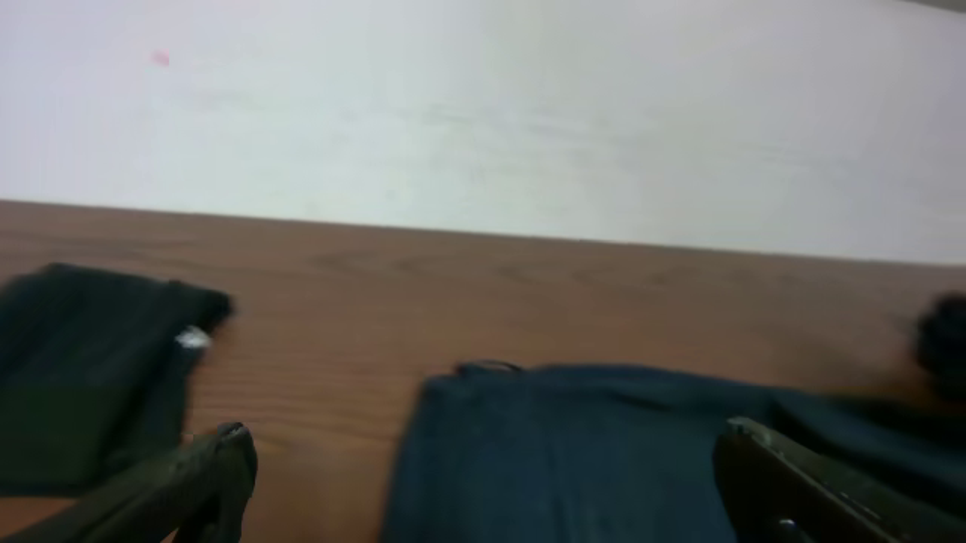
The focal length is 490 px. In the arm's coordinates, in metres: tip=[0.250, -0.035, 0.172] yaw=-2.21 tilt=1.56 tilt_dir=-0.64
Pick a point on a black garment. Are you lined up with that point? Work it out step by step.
Black garment: pixel (83, 370)
Going straight down, the gripper lands: below the picture
Offset right in the picture ≈ -0.222 m
Offset up in the picture ≈ 0.166 m
Picture right, in the arm's axes = (cos(yaw), sin(yaw)) = (cos(-2.21), sin(-2.21)) = (-0.597, -0.803)
Picture up, in the arm's axes = (-sin(yaw), cos(yaw)) = (0.803, -0.597)
Move = offset right × picture right + offset up × picture up = -0.222 × (-0.597, -0.803) + 0.166 × (0.803, -0.597) = (0.266, 0.079) m
New position = tip + move = (0.250, -0.035) + (0.266, 0.079) = (0.516, 0.044) m
Length of the move = √(0.266² + 0.079²) = 0.277 m
Lined up (within 0.02 m)? 0.277 ≥ 0.02, so no
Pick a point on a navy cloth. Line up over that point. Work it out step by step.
Navy cloth: pixel (574, 451)
Going straight down, the gripper lands: below the picture
Offset right in the picture ≈ 0.087 m
Offset up in the picture ≈ 0.163 m
Picture right, in the arm's axes = (cos(yaw), sin(yaw)) = (cos(-2.21), sin(-2.21)) = (-0.597, -0.803)
Picture up, in the arm's axes = (-sin(yaw), cos(yaw)) = (0.803, -0.597)
Move = offset right × picture right + offset up × picture up = 0.087 × (-0.597, -0.803) + 0.163 × (0.803, -0.597) = (0.079, -0.167) m
New position = tip + move = (0.250, -0.035) + (0.079, -0.167) = (0.329, -0.202) m
Length of the move = √(0.079² + (-0.167)²) = 0.185 m
Lined up before moving (within 0.02 m)? 0.185 ≥ 0.02, so no
